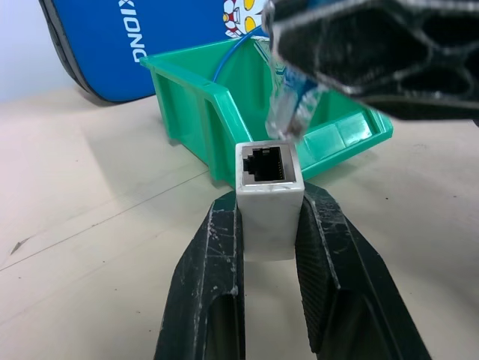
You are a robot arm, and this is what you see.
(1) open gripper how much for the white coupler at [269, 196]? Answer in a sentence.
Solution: From the image, the width of the white coupler at [269, 196] is estimated at 0.7in.
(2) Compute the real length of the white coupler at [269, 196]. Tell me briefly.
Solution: The estimated length of the white coupler at [269, 196] is 1.4in.
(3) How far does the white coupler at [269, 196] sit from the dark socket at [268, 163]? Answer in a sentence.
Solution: In the real scene, the dark socket at [268, 163] and the white coupler at [269, 196] are separated by 0.5in, point to point.
